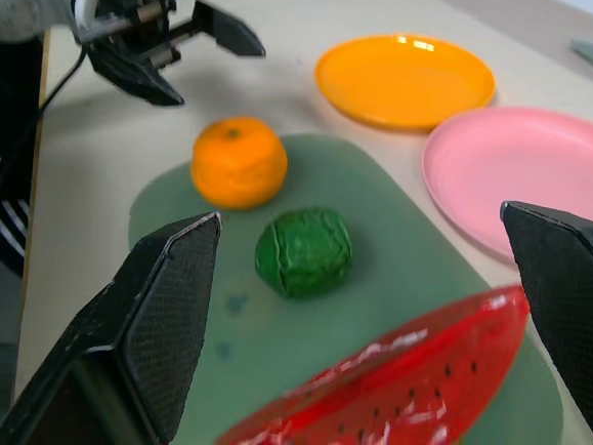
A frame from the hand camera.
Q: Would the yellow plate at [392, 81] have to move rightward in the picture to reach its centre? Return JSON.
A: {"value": "no"}
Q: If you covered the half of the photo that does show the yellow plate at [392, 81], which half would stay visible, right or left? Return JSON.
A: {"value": "left"}
